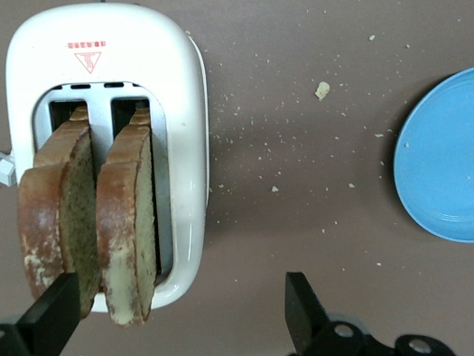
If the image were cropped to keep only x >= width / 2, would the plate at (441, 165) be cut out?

no

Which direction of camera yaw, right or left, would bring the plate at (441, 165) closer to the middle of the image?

right

